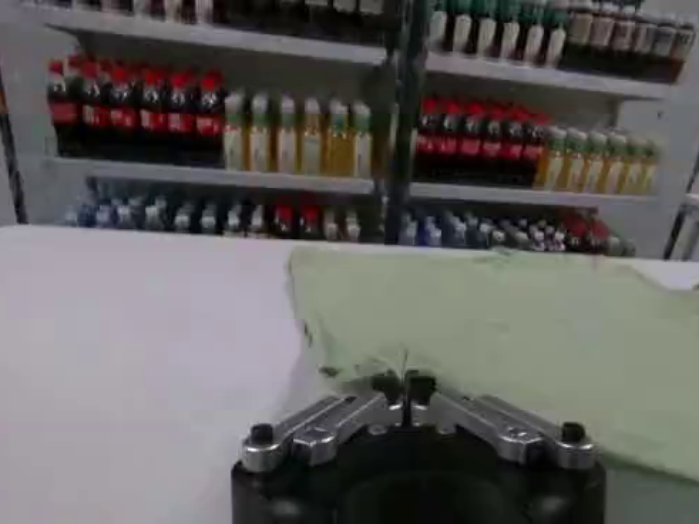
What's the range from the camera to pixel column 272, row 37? 121.5 cm.
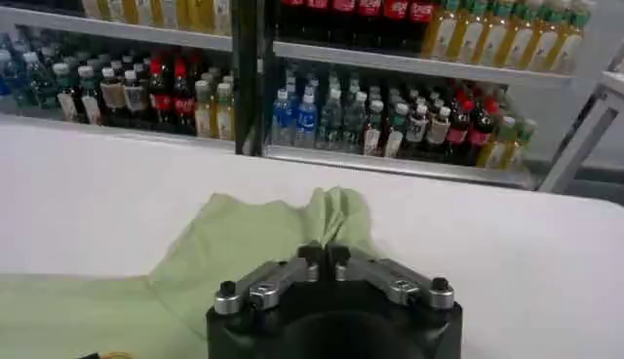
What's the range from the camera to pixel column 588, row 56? 88.2 cm.
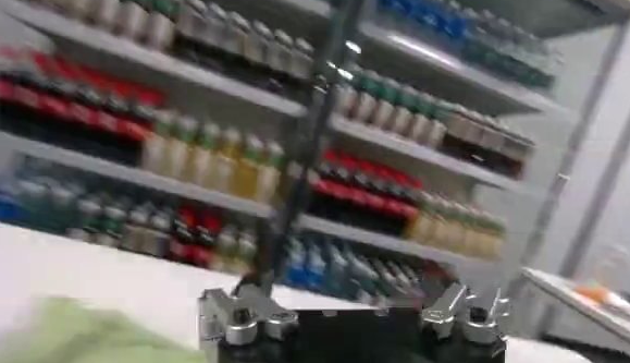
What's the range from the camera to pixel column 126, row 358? 29.4 cm.
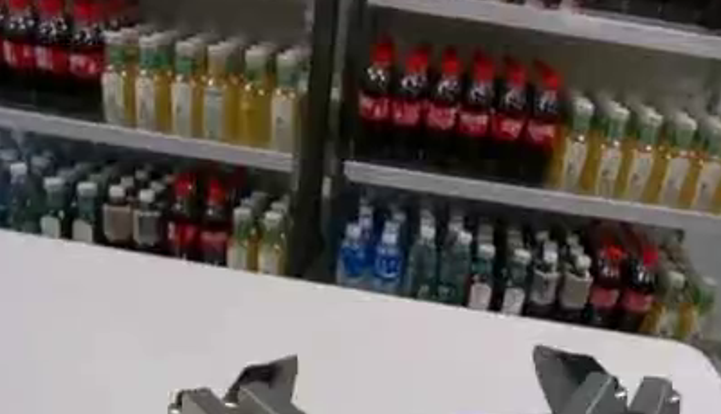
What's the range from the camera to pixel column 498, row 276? 133.8 cm.
